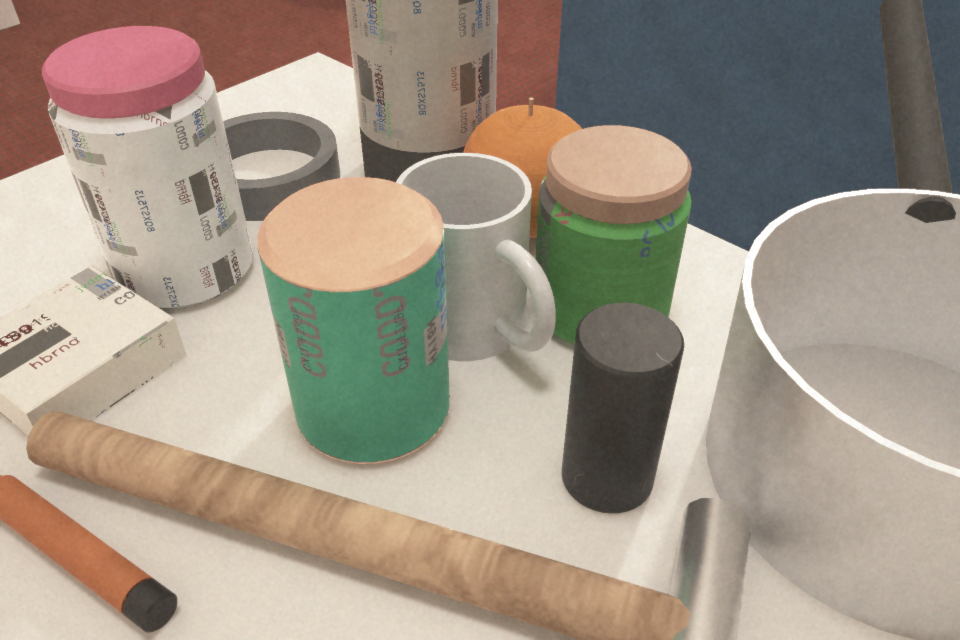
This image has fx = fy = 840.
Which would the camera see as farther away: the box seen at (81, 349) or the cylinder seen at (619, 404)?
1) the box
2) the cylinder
1)
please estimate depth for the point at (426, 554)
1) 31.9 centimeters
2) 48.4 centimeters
1)
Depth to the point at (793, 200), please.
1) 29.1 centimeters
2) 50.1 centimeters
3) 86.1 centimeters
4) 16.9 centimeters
3)
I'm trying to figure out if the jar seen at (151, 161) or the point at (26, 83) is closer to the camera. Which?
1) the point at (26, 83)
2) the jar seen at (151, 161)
2)
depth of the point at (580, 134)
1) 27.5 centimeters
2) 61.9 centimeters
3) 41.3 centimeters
3)
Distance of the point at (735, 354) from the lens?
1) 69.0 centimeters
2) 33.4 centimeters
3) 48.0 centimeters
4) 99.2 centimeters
2)
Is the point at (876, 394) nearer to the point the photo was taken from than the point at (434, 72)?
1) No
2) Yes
2)
